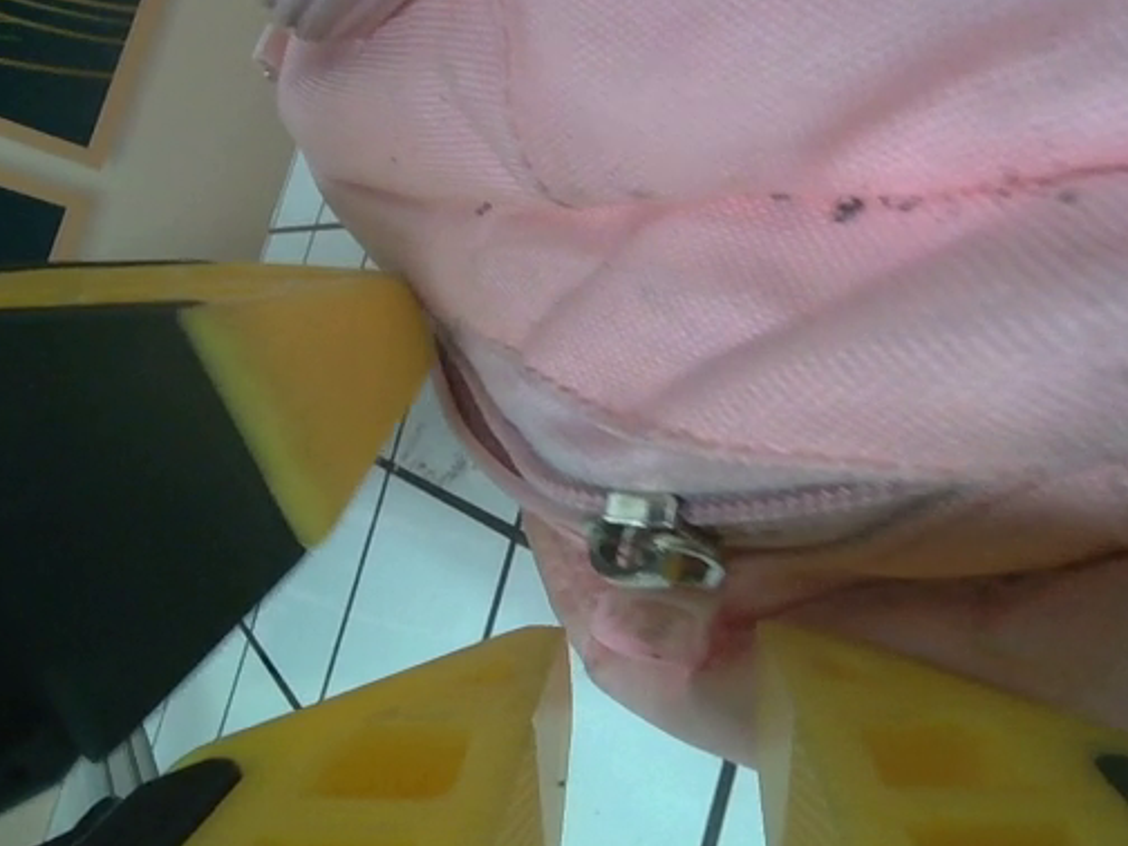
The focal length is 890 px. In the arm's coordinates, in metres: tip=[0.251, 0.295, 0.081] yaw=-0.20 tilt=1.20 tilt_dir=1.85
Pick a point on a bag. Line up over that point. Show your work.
Bag: pixel (856, 177)
Going straight down, the gripper lands at: (731, 677)
Error right in the picture ≈ 0.044 m
Error up in the picture ≈ 0.029 m
Picture right, in the arm's axes = (cos(yaw), sin(yaw)) = (cos(-0.20), sin(-0.20)) = (0.980, -0.199)
Picture up, in the arm's axes = (-sin(yaw), cos(yaw)) = (0.199, 0.980)
Move = error right × picture right + error up × picture up = 0.044 × (0.980, -0.199) + 0.029 × (0.199, 0.980) = (0.049, 0.020) m
Goal = tip + move = (0.251, 0.295) + (0.049, 0.020) = (0.300, 0.315) m
Distance to move = √(0.049² + 0.020²) = 0.053 m
Lined up before the move (within 0.02 m)? 0.053 ≥ 0.02, so no
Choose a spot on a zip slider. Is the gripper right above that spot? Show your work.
Zip slider: pixel (641, 540)
Going straight down, the gripper lands at: (731, 677)
Error right in the picture ≈ 0.004 m
Error up in the picture ≈ 0.012 m
Picture right, in the arm's axes = (cos(yaw), sin(yaw)) = (cos(-0.20), sin(-0.20)) = (0.980, -0.199)
Picture up, in the arm's axes = (-sin(yaw), cos(yaw)) = (0.199, 0.980)
Move = error right × picture right + error up × picture up = 0.004 × (0.980, -0.199) + 0.012 × (0.199, 0.980) = (0.006, 0.011) m
Goal = tip + move = (0.251, 0.295) + (0.006, 0.011) = (0.257, 0.306) m
Distance to move = √(0.006² + 0.011²) = 0.013 m
Lined up (within 0.02 m)? 0.013 < 0.02, so yes
